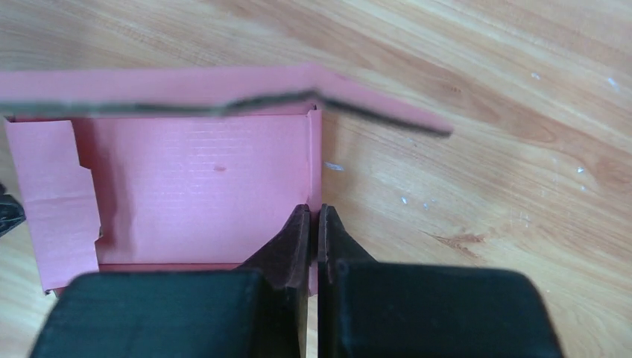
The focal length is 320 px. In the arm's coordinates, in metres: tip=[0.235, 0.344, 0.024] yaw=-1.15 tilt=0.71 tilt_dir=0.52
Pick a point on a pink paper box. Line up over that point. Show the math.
Pink paper box: pixel (187, 186)
Going straight down, the gripper lands at: (302, 209)
Gap right in the image: about -0.057 m
Gap up in the image: about 0.012 m
Image right, in the arm's axes = (cos(yaw), sin(yaw)) = (cos(-1.15), sin(-1.15)) = (0.408, -0.913)
Image up, in the arm's axes = (-sin(yaw), cos(yaw)) = (0.913, 0.408)
Move = gap right * image right + gap up * image up = -0.057 * (0.408, -0.913) + 0.012 * (0.913, 0.408) = (-0.012, 0.057) m
Target = tip + move = (0.235, 0.344) + (-0.012, 0.057) = (0.223, 0.401) m
Distance to move = sqrt((-0.012)^2 + 0.057^2) = 0.058 m
Lined up to begin with (within 0.02 m)? 0.058 >= 0.02, so no
